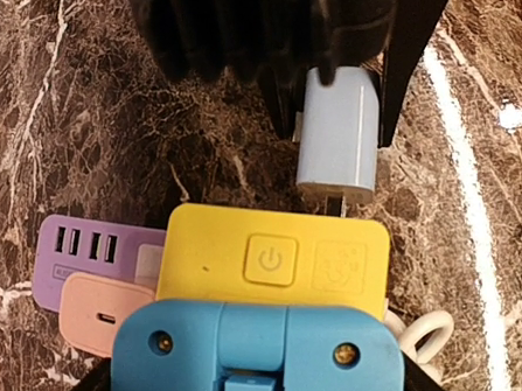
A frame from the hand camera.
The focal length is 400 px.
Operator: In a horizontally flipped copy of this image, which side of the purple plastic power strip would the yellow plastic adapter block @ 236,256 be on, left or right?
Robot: left
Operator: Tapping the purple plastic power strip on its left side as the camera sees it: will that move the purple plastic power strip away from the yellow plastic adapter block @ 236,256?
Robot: no
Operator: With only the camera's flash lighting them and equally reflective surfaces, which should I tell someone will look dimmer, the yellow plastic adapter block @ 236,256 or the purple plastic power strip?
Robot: the purple plastic power strip
